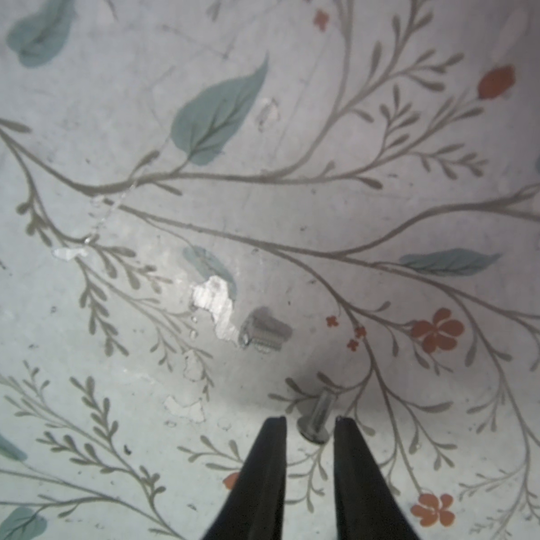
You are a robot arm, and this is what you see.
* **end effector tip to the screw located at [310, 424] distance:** 1.5 centimetres
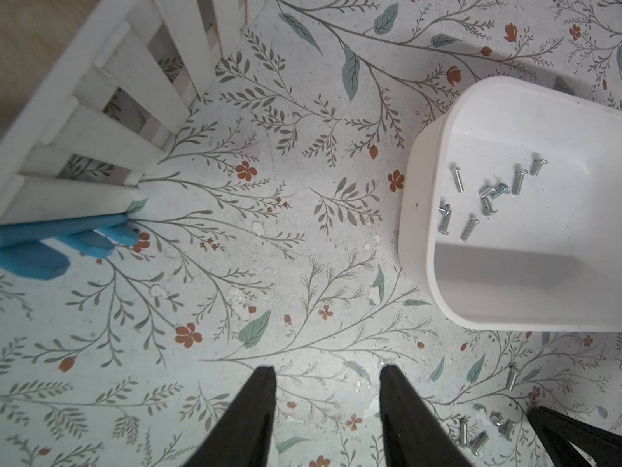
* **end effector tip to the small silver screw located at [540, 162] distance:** 28.1 centimetres
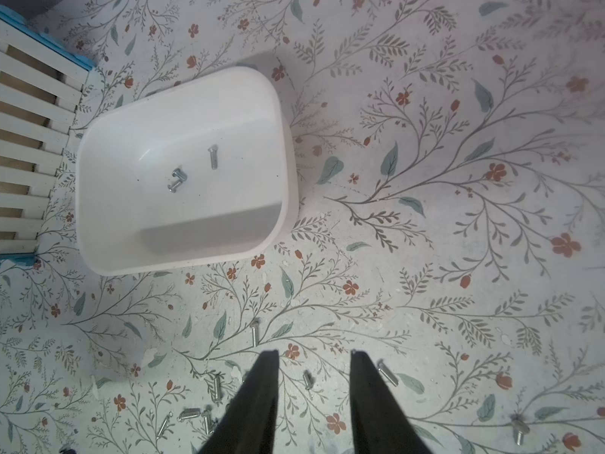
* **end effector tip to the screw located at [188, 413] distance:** 28.8 centimetres
